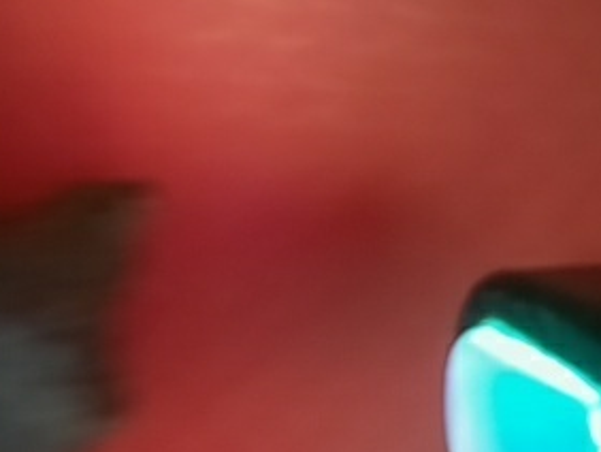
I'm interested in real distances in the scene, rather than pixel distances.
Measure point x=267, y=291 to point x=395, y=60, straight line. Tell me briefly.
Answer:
Looks like 4.1 cm.
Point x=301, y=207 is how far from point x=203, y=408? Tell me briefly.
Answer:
Best guess: 3.6 cm.
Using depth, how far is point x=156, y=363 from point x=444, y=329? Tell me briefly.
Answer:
roughly 4.7 cm
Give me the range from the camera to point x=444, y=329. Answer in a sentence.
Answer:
That's 12.1 cm.
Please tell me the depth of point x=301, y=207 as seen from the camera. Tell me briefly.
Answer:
Approximately 11.0 cm.
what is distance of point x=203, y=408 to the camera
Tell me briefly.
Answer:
About 11.5 cm from the camera.
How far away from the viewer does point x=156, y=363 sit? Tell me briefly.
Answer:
Looks like 11.1 cm.
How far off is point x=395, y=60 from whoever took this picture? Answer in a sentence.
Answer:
It's 10.8 cm away.
